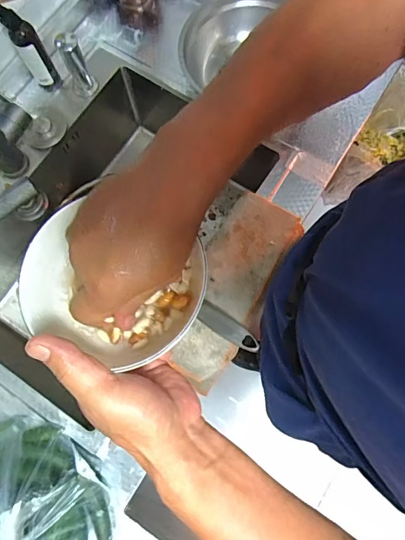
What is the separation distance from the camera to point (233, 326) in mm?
551

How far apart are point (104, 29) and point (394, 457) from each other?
0.83m

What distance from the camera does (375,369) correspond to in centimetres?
25.5

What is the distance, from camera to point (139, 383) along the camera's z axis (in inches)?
10.83

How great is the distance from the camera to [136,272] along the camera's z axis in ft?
0.84

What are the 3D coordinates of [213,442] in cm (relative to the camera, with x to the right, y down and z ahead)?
(0.8, 12.8, 29.7)

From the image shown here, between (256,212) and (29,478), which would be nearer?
(29,478)

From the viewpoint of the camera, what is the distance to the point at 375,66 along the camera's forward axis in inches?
11.15

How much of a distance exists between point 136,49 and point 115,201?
24.84 inches

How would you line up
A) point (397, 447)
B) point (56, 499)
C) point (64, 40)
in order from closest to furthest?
point (397, 447)
point (56, 499)
point (64, 40)

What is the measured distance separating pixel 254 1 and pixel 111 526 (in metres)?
0.87

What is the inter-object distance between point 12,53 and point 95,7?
0.648ft

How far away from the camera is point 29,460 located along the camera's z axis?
0.55 metres

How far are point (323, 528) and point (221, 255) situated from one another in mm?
411

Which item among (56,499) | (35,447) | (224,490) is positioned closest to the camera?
(224,490)

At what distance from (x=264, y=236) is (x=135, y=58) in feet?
1.41

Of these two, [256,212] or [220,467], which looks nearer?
[220,467]

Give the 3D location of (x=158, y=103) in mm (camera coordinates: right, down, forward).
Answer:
(-93, -353, 827)

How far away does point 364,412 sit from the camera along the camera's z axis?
0.888ft

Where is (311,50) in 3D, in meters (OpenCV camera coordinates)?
(0.073, -0.147, 0.260)

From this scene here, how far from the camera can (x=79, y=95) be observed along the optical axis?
0.72 meters

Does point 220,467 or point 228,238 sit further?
point 228,238

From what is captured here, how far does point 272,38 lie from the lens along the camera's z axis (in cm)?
26.2
